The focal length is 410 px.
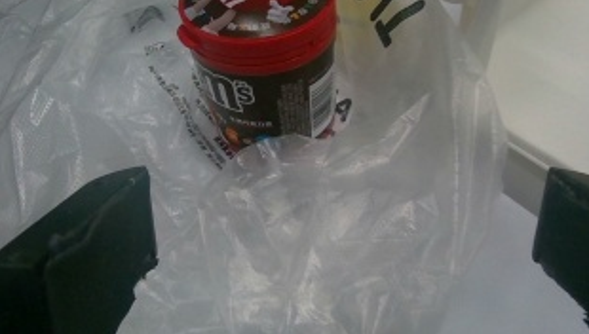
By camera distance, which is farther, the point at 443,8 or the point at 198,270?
the point at 443,8

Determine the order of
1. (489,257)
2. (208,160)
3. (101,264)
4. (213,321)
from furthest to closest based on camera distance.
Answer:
(208,160) > (489,257) > (213,321) > (101,264)

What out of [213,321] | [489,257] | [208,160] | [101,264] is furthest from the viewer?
[208,160]

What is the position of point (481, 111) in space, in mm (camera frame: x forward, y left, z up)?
(151, -70, 21)

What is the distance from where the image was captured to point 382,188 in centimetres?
15.2

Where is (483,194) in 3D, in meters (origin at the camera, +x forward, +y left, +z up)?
(0.143, -0.067, -0.010)

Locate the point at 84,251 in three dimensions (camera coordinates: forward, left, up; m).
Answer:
(0.066, 0.033, -0.013)

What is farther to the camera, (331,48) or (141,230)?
(331,48)

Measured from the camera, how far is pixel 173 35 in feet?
0.866

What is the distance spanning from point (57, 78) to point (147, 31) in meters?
0.071

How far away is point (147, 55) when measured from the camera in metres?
0.235

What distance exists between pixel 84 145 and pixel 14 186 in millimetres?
27

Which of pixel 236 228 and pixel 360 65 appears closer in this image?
pixel 236 228

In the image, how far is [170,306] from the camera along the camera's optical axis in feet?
0.481

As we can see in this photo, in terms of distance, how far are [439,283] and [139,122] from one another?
16.4 cm

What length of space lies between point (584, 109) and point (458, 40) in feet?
0.324

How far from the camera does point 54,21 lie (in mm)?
212

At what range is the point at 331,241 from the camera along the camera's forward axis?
14.4 centimetres

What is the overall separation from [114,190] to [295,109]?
10.9cm

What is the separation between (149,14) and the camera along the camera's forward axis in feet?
0.905

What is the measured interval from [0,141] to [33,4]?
0.403 ft

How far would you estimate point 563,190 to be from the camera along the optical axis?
3.04 inches

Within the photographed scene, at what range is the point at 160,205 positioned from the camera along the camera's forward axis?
7.30 inches
